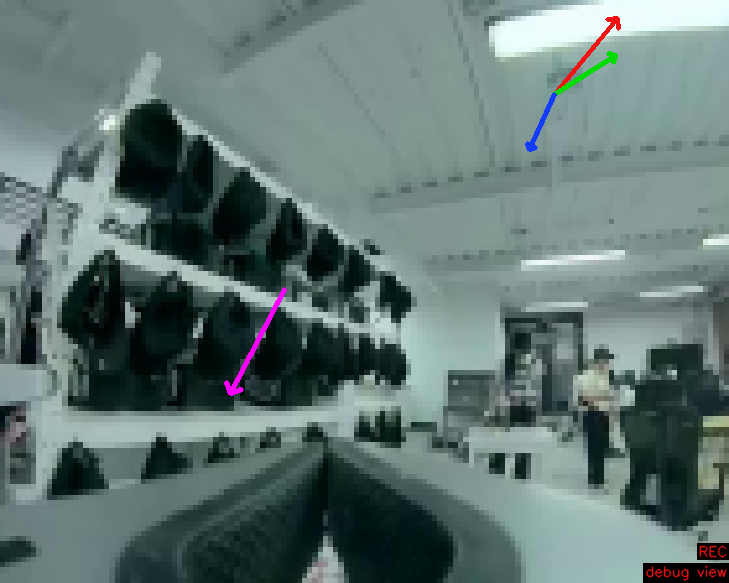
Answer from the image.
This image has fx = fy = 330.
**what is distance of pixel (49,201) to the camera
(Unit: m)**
Approximately 0.84 meters.

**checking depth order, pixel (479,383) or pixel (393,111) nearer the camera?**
Pixel (393,111).

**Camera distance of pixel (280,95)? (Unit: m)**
It's about 1.91 meters away.

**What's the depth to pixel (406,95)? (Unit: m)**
Maybe 1.94 meters.

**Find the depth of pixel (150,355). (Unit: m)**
About 0.64 meters.

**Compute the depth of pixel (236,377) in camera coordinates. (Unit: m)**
That's 1.18 meters.

